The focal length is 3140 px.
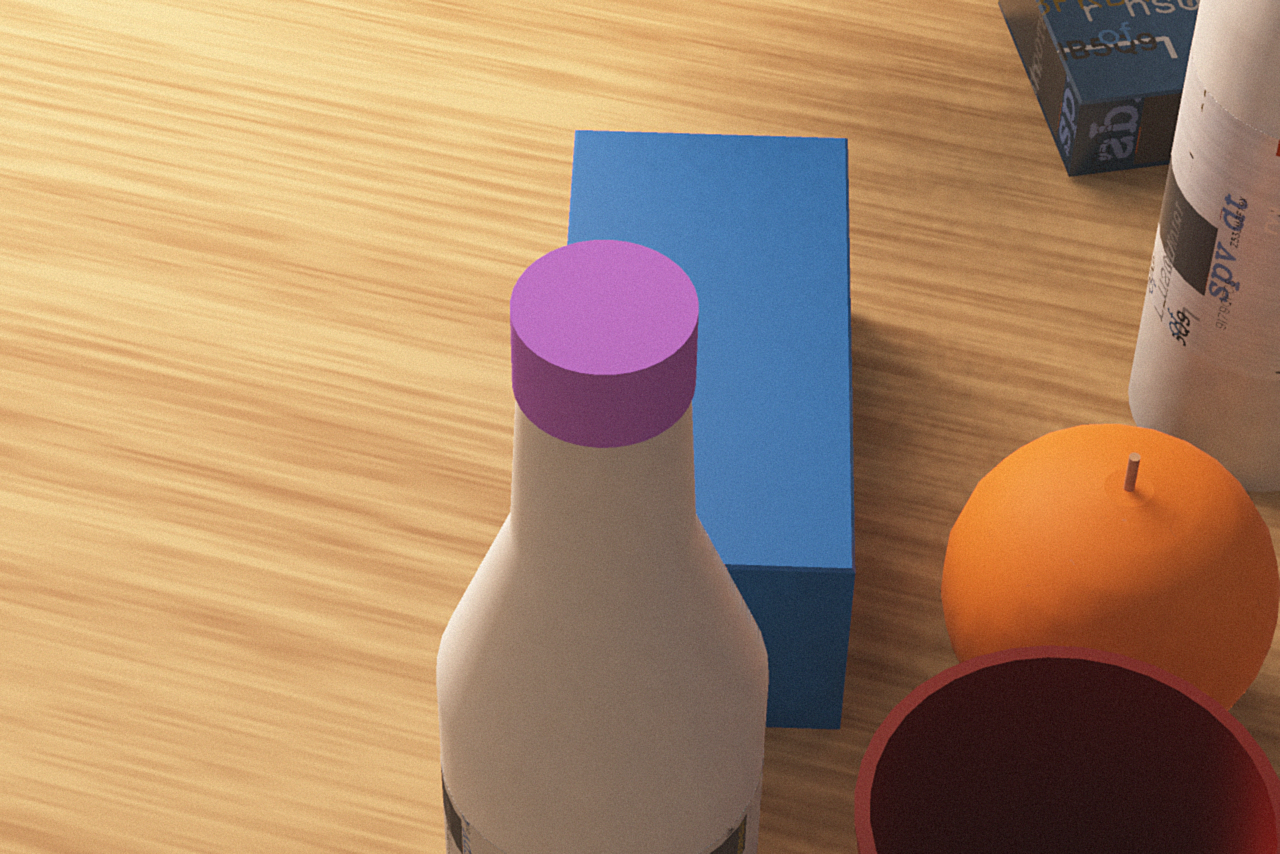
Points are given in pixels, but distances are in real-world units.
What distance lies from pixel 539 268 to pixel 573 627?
0.07 metres

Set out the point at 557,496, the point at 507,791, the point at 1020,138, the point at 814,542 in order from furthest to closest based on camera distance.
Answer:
the point at 1020,138
the point at 814,542
the point at 507,791
the point at 557,496

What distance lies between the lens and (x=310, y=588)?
29.80 inches

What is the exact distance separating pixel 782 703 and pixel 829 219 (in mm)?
121

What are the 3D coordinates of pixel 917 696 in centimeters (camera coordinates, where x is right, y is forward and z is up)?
(5.5, 61.8, -5.3)

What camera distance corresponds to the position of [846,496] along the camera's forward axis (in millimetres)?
701

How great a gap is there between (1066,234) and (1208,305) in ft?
0.34

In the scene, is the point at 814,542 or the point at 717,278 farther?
the point at 717,278

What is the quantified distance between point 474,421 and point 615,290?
0.30 meters

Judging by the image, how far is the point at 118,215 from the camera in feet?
2.77

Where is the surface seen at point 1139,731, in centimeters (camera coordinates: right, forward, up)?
(10.0, 63.2, -6.1)

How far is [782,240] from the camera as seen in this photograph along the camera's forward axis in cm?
75.6

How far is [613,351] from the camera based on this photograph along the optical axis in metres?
0.49

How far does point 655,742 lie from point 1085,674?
0.395 ft

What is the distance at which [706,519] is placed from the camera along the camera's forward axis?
0.70m

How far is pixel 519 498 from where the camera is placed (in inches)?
20.60

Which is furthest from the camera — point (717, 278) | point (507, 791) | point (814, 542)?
point (717, 278)

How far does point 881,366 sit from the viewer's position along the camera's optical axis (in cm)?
80.9

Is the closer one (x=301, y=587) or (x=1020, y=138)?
(x=301, y=587)

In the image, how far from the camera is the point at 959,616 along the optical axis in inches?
27.63

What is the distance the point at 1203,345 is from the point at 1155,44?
0.13m

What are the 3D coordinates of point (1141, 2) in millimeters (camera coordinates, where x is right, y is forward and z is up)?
(138, 864, 117)

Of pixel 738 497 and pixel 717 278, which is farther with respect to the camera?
pixel 717 278
